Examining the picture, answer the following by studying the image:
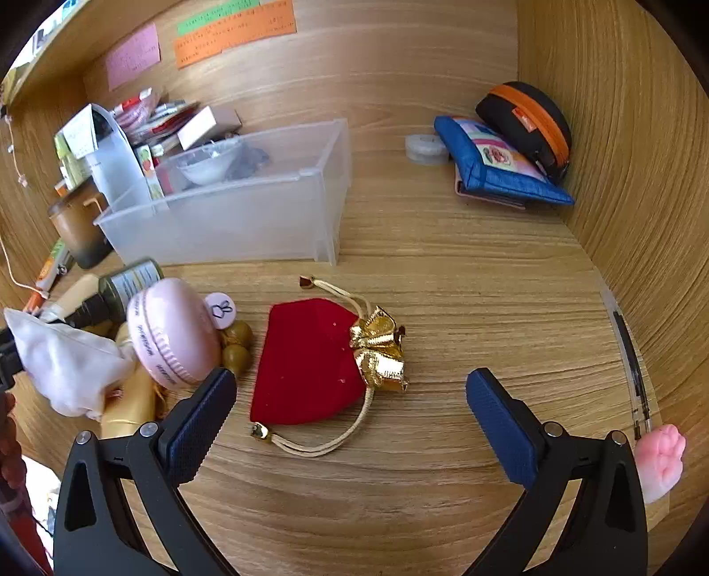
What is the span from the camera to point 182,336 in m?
0.114

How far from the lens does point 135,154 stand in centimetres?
26.8

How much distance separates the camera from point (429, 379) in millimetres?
138

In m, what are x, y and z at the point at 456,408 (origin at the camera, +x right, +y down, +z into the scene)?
(0.054, 0.059, 0.124)

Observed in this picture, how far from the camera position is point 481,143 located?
8.73 inches

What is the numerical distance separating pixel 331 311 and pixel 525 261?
168 millimetres

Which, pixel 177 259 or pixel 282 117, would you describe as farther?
pixel 282 117

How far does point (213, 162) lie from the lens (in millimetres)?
298

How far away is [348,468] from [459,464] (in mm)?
53

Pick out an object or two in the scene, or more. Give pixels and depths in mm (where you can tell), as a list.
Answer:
- black-orange case [527,120]: 185 mm
- blue pouch [496,169]: 204 mm
- pink case [173,337]: 110 mm
- red velvet pouch [306,359]: 139 mm
- pen [629,368]

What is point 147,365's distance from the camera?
0.336 ft

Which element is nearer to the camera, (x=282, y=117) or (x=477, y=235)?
(x=477, y=235)

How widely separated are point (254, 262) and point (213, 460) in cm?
15.8

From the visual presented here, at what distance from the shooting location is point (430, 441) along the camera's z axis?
0.114 m

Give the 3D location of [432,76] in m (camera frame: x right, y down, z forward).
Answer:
(0.116, -0.306, 0.281)

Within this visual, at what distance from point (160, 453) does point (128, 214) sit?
0.223 m

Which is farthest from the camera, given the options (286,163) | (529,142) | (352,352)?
(286,163)

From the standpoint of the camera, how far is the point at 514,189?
204mm
